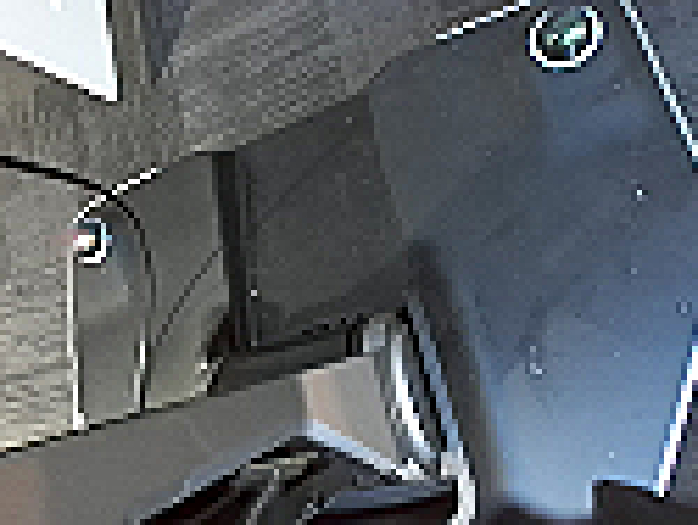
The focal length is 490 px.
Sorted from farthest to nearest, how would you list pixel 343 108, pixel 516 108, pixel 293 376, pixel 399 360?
pixel 343 108, pixel 516 108, pixel 399 360, pixel 293 376

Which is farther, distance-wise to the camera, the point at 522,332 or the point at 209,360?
the point at 209,360

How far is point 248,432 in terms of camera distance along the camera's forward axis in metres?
0.22

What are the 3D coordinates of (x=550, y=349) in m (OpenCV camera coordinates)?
(0.156, 0.067, 0.374)

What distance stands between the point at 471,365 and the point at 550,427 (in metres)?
0.07

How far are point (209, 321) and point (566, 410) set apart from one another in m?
0.34

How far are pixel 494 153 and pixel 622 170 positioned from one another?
0.10m

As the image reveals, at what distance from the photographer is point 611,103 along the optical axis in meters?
0.39

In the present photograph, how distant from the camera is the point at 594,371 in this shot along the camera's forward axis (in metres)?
0.36

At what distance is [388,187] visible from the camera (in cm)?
49.0

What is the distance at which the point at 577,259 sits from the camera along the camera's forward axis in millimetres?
378

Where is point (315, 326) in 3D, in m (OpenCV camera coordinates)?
(-0.033, 0.063, 0.481)

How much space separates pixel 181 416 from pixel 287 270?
0.33 m

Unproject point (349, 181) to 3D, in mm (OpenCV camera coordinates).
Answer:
(0, -85, 512)

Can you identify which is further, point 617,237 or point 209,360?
point 209,360

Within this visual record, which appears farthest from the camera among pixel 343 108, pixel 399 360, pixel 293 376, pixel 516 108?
pixel 343 108

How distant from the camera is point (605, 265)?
0.37 meters

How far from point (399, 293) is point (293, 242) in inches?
5.29

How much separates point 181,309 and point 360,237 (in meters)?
0.21

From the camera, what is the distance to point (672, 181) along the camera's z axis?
36.1 cm

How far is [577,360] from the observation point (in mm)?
365

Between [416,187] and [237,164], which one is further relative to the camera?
[237,164]

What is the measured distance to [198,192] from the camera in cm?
54.6
